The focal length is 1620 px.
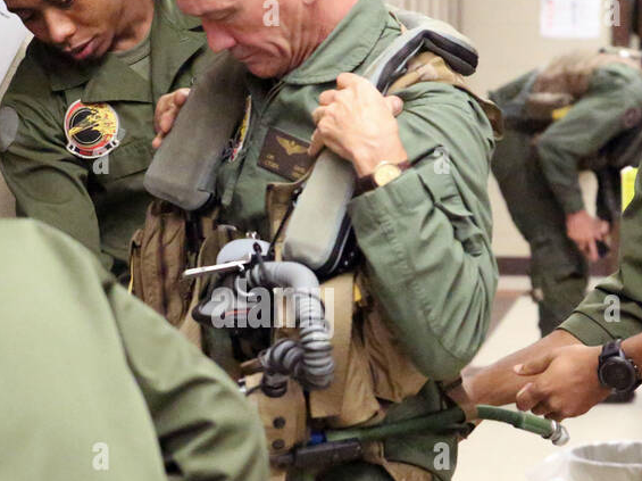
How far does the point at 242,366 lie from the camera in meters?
2.26

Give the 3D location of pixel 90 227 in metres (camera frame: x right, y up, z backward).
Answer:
(-0.41, 0.02, -2.90)

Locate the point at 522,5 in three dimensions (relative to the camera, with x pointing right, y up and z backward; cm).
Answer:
(124, 145, -1021)

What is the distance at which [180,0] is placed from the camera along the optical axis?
226 cm

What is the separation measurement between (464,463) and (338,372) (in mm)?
3981

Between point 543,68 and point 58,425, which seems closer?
point 58,425

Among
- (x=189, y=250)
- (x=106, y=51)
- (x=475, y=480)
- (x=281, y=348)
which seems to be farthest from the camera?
(x=475, y=480)

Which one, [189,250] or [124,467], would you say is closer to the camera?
[124,467]

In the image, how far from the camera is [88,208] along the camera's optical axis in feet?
9.56

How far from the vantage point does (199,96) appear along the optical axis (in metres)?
2.41

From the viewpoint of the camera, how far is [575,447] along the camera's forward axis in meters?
4.55

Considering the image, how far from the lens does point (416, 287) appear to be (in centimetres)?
206

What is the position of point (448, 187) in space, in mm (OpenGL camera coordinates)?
(166, 69, -2132)

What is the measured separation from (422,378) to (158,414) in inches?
26.2

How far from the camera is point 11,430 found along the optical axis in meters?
1.41

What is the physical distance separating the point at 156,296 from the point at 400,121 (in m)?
0.48

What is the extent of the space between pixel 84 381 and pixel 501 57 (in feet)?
29.5

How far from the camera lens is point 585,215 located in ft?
20.7

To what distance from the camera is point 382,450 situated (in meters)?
2.22

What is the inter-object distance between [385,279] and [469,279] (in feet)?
0.43

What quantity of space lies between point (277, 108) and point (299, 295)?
362 millimetres

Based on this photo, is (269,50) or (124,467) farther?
(269,50)

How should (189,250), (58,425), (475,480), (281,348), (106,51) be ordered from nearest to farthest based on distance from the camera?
1. (58,425)
2. (281,348)
3. (189,250)
4. (106,51)
5. (475,480)
